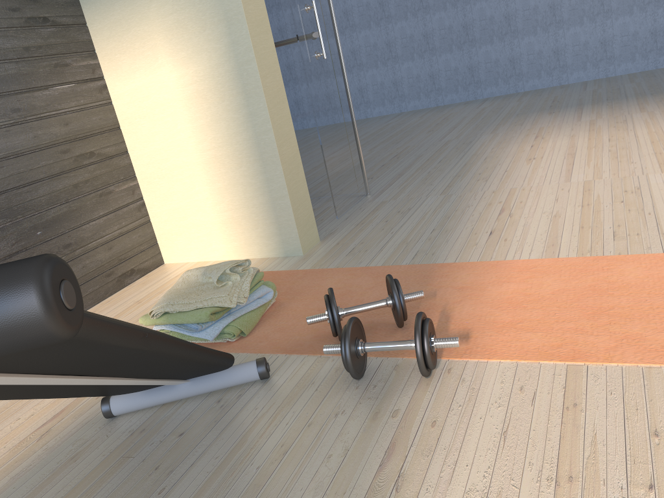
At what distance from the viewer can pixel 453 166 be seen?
393cm

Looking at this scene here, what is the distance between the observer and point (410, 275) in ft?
7.41

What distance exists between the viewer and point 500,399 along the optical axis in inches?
55.3

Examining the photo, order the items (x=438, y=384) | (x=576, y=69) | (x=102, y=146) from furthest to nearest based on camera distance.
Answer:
(x=576, y=69)
(x=102, y=146)
(x=438, y=384)

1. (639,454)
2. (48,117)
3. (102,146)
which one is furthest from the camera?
(102,146)

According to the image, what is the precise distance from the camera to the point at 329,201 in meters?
3.75

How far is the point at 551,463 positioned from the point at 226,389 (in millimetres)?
949

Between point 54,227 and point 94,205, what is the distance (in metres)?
0.26

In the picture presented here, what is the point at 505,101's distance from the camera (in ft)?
21.4

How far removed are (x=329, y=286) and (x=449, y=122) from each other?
408cm

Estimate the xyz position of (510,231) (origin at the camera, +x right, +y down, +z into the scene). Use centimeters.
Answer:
(77, -7, 249)

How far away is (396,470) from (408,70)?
6891 mm

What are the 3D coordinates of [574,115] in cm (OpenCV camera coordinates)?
(203, -112, 480)

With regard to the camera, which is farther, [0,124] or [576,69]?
[576,69]

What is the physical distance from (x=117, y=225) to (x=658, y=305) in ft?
7.84

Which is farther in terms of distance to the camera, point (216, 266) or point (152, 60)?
point (152, 60)

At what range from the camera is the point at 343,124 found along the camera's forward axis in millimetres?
3365

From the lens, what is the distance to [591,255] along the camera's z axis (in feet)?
6.84

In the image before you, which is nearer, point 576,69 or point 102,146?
point 102,146

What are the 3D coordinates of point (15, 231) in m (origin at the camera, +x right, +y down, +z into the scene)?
(-1.32, -0.07, 2.41)

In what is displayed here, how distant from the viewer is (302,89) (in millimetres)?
3599

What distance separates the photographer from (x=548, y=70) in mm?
6832

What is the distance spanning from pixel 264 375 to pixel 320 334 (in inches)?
11.6
